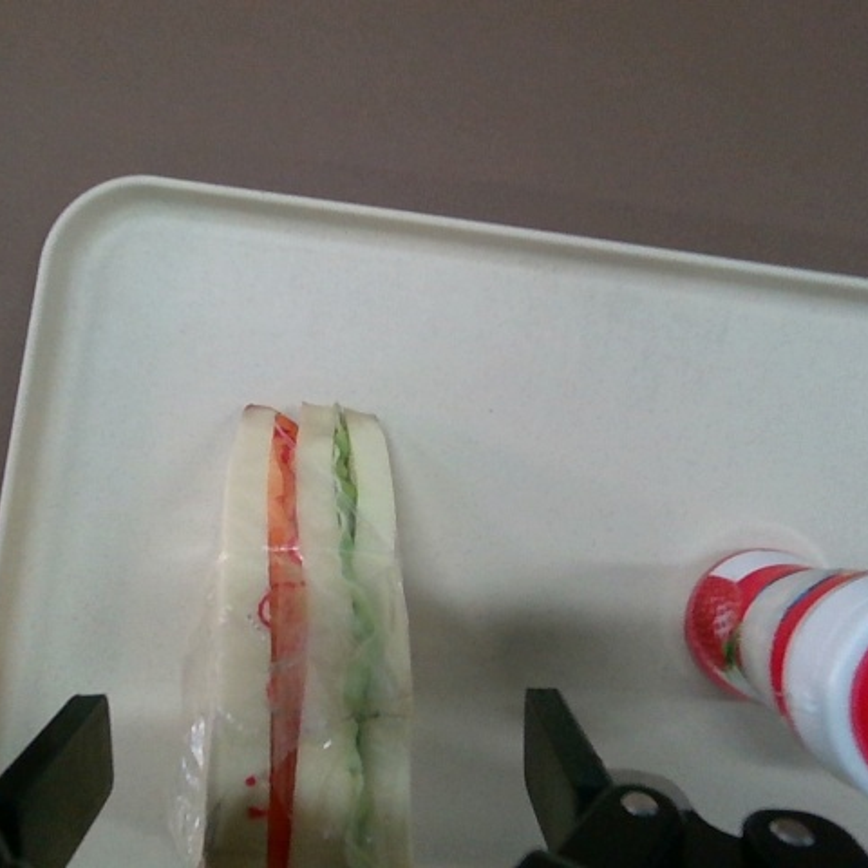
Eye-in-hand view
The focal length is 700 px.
TCP correction for the sandwich at pixel (306, 633): left by 0.002 m, up by 0.008 m
the sandwich at pixel (306, 633) z-depth: 0.164 m
